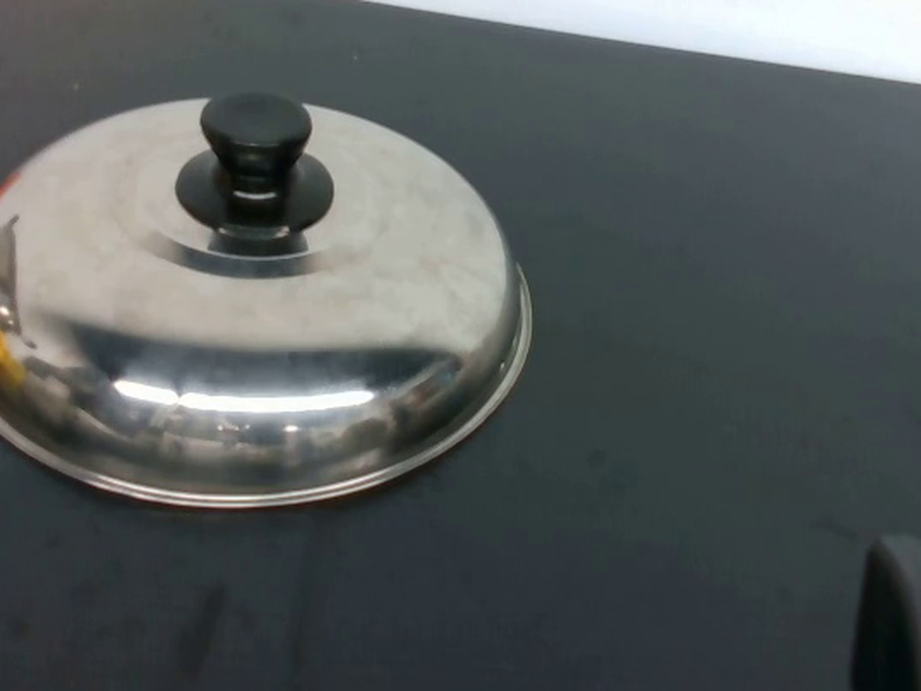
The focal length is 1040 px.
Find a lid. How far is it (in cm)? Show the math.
Location: (246, 302)
Opposite edges: (255, 95), (255, 506)
Span in pixels = 506 − 95 = 411 px
Physical span ≈ 14.9 cm
Depth = focal length × physical span ÷ span in pixels = 1040 × 14.9 ÷ 411 = 37.7 cm
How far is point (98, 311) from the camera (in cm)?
34.2
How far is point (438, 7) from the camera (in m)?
0.64
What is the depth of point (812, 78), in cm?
66.8
